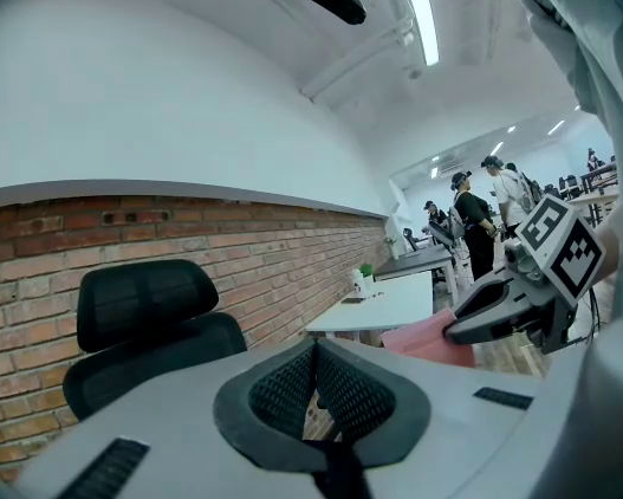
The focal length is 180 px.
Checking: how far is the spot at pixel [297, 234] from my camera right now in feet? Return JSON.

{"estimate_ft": 4.0}

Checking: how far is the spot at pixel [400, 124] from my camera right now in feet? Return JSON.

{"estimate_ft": 9.9}

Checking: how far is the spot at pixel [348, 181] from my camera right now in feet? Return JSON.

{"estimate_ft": 6.3}

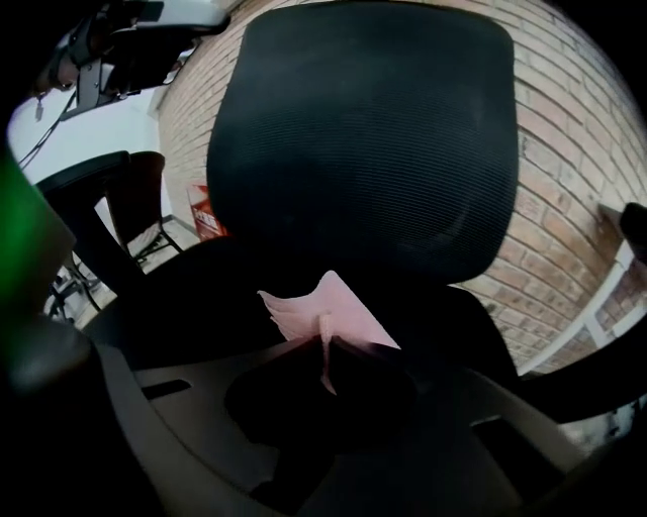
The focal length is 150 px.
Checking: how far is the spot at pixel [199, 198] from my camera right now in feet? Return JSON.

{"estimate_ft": 1.4}

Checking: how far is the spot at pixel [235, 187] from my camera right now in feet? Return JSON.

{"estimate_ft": 0.7}

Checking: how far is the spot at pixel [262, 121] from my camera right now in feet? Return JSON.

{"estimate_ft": 0.5}

